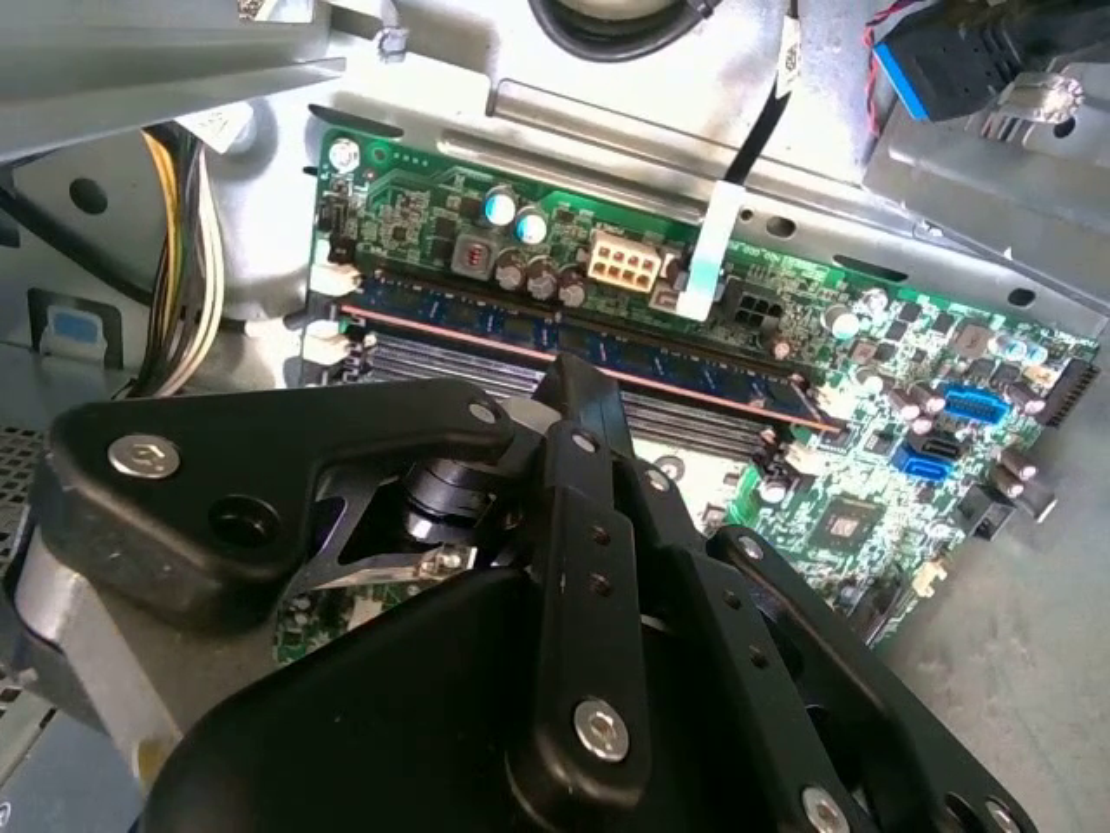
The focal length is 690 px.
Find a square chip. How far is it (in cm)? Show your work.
Pixel: (850, 519)
Endpoints: (833, 549), (861, 500)
Span in pixels = √((861 − 833)² + (549 − 500)²) = 56 px
True span ≈ 2.1 cm
Distance from the camera = focal length × true span ÷ span in pixels = 690 × 2.1 ÷ 56 = 25.9 cm
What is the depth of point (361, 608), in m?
0.257
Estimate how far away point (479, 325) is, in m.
0.178
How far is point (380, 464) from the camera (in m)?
0.093
